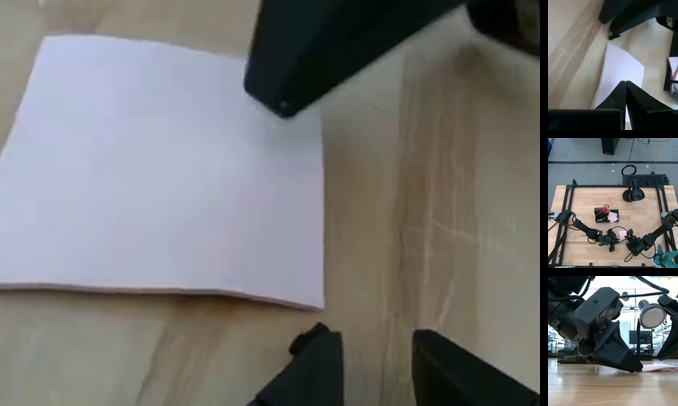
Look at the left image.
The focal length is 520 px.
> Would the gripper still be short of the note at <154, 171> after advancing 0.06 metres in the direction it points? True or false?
false
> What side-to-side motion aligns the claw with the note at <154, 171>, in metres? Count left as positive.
0.050
